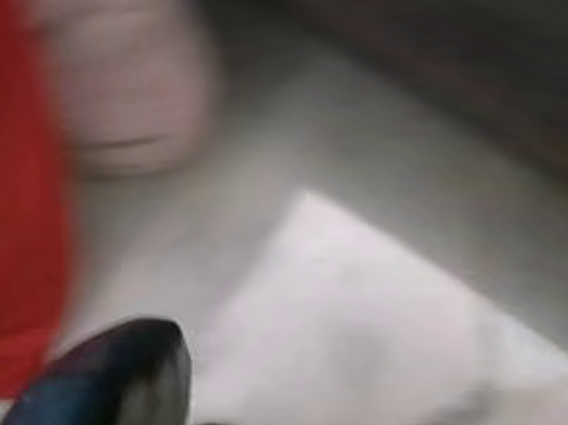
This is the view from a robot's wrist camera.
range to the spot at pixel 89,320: 26 inches.
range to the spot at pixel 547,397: 24 inches.
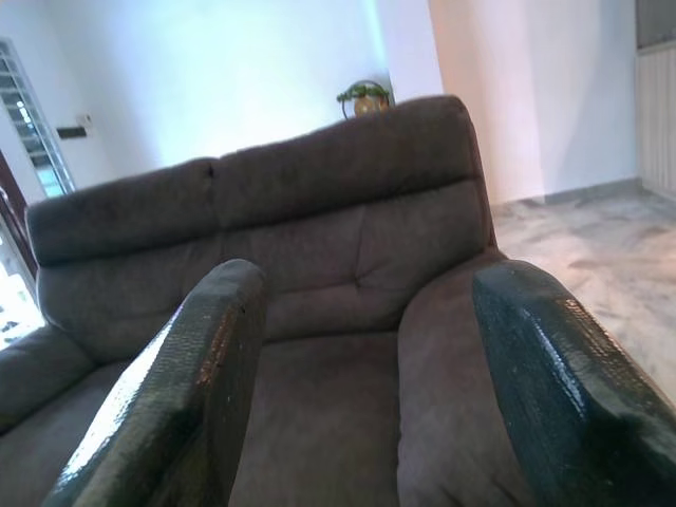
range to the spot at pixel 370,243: 39 inches.
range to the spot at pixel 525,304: 3 inches.
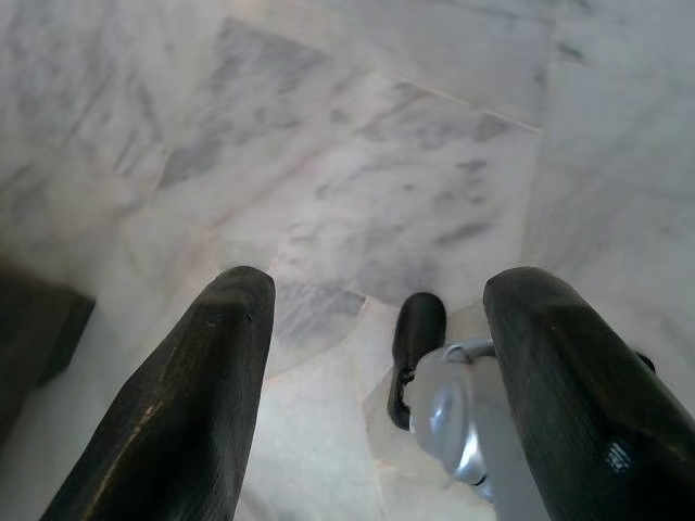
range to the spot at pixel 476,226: 25 inches.
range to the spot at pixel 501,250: 25 inches.
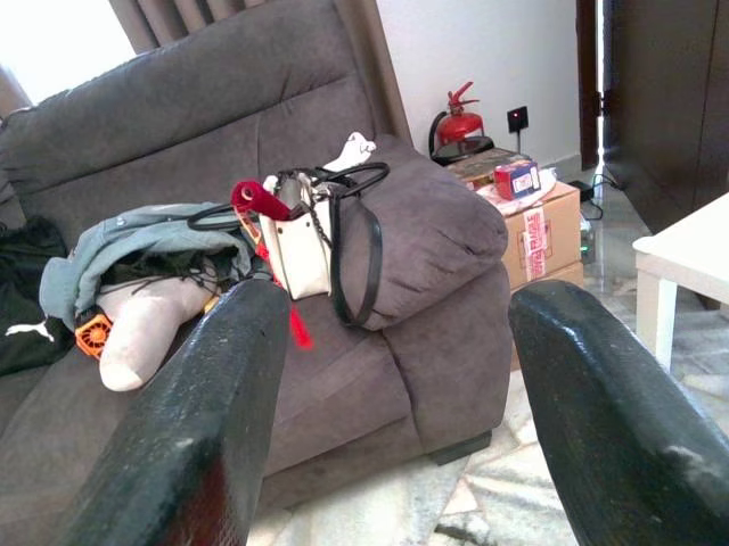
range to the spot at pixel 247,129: 43 inches.
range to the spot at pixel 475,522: 35 inches.
